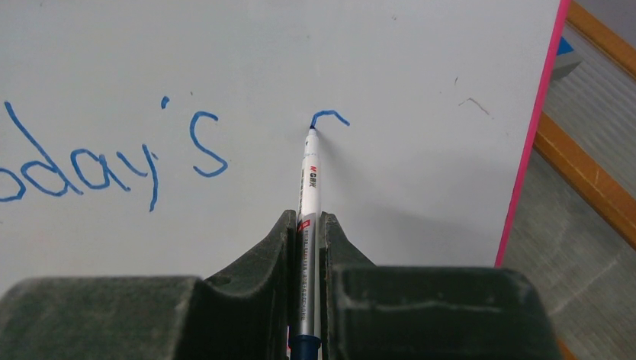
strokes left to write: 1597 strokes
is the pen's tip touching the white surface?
yes, the tip is right on the surface at the end of a stroke.
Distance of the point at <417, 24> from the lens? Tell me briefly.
That's 17.5 centimetres.
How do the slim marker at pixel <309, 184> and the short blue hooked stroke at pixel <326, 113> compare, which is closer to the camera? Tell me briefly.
Should be the slim marker.
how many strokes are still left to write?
there are 1597 strokes left to write.
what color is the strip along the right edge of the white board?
the strip along the right edge is pink.
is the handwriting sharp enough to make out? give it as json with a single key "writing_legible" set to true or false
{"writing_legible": true}
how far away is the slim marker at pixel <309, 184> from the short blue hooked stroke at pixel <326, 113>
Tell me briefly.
Best guess: 5.8 centimetres.
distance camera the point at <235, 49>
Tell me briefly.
That's 17.4 centimetres.
